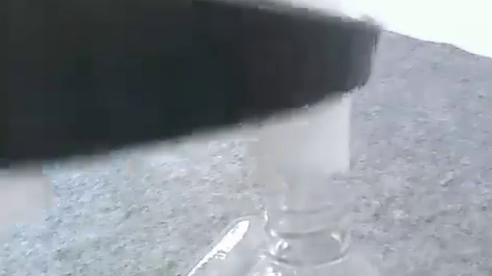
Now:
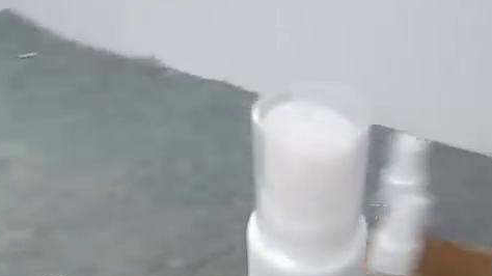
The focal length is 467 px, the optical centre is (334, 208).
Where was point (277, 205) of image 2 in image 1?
moved
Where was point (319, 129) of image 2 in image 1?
moved
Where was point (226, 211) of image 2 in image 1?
[444, 177]
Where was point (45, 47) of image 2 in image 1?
hidden
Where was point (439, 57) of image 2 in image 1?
out of view
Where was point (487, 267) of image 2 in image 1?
out of view
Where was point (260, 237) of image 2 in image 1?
moved
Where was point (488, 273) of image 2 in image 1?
out of view
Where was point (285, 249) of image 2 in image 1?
moved
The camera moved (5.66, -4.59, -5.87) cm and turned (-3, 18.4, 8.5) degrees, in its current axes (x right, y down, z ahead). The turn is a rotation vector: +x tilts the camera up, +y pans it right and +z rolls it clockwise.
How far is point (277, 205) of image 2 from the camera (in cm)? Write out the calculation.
In image 1: it moved, so can't triangulate
Depth by eye ≈ 8.9 cm
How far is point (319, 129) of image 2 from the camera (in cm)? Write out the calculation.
In image 1: it moved, so can't triangulate
Depth by eye ≈ 8.5 cm
